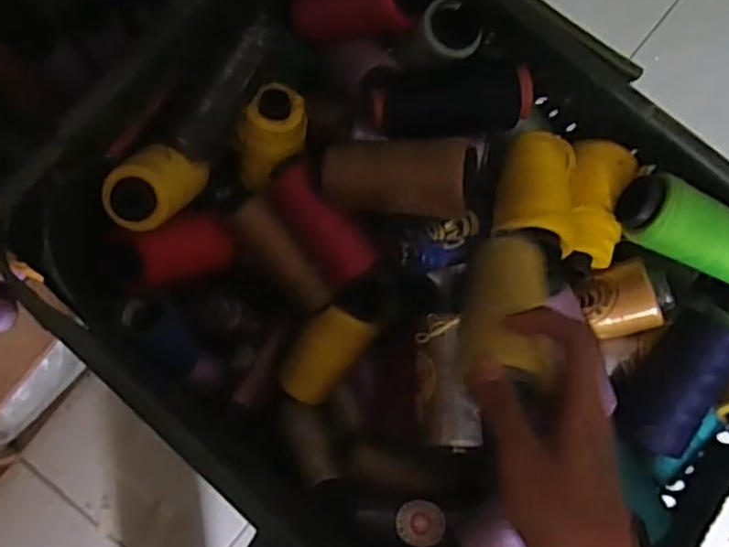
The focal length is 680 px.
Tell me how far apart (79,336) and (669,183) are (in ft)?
1.33

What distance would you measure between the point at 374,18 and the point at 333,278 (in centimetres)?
20.0

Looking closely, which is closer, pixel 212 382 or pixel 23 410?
pixel 212 382

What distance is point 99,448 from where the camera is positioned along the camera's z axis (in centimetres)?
115.2

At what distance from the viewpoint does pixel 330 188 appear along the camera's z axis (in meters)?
0.49

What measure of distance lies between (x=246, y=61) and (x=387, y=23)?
0.11m

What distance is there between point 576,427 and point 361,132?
0.28 m

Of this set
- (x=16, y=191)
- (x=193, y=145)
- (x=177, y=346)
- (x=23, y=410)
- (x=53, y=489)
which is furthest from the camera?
(x=53, y=489)

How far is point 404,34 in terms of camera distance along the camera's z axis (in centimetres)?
51.5

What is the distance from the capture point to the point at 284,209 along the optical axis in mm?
532

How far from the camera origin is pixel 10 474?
1.13 meters

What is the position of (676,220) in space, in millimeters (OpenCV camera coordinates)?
(220, -37, 490)

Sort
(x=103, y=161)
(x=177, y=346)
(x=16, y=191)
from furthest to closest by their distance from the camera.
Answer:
(x=177, y=346) → (x=103, y=161) → (x=16, y=191)

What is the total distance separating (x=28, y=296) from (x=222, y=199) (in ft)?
0.70

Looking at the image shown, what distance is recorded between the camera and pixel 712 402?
513mm

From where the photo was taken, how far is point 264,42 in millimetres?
482

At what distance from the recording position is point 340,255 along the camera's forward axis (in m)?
0.54

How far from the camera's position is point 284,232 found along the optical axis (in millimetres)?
536

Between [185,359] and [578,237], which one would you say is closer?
[578,237]

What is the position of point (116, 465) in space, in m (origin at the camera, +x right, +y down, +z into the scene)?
(-0.424, 0.328, 1.157)

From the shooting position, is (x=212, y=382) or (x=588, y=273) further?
(x=212, y=382)

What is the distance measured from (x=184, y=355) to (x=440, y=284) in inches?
9.18

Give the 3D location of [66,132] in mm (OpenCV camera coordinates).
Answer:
(-189, -90, 424)
